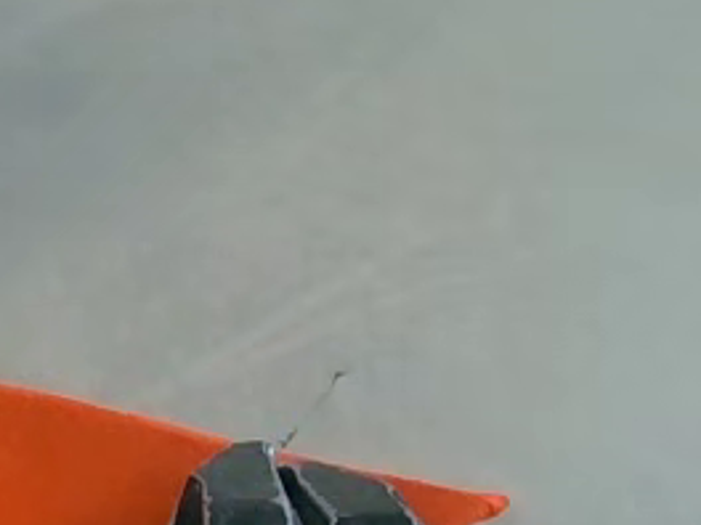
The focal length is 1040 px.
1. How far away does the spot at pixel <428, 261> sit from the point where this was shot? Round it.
14 centimetres
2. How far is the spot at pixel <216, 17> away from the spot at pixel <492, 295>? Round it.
8 centimetres
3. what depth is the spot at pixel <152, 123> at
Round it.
16 centimetres
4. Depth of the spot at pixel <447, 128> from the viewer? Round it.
16 centimetres
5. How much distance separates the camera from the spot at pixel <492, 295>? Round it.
13 centimetres
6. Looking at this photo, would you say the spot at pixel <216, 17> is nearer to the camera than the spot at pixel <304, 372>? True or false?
false
